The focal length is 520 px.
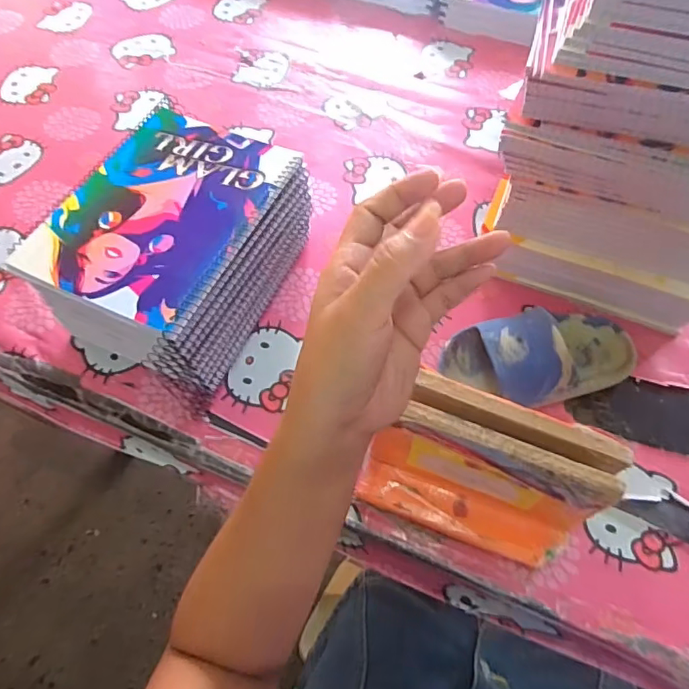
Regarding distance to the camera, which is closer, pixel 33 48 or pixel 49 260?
pixel 49 260

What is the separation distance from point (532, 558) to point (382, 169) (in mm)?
430

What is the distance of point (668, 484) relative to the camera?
41.6cm

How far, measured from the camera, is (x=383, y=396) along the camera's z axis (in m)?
0.264

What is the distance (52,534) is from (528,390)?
123.7cm

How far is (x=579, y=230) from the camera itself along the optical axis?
445 mm

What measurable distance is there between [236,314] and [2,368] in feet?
0.753

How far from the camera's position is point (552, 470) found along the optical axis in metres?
0.320

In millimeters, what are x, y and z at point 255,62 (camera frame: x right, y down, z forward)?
(-122, -388, 704)

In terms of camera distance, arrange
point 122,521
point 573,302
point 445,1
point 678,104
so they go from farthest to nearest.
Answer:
point 122,521 → point 445,1 → point 573,302 → point 678,104

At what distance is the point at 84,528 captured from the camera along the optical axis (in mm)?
1247

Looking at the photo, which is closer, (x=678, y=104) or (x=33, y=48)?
(x=678, y=104)

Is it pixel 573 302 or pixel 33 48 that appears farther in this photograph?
pixel 33 48

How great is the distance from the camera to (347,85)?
2.214 feet

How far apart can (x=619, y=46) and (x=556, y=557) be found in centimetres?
35.2

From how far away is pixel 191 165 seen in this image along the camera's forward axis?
1.445ft

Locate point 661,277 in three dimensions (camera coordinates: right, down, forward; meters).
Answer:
(0.274, -0.059, 0.443)

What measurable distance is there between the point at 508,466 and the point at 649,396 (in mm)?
210

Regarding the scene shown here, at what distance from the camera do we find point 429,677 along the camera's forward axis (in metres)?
0.472

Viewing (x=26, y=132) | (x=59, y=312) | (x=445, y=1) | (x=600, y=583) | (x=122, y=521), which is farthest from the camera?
(x=122, y=521)

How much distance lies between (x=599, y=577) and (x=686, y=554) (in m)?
0.070

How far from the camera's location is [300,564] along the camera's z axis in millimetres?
306

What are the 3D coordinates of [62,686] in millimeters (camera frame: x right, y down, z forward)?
(-591, 716, 1137)
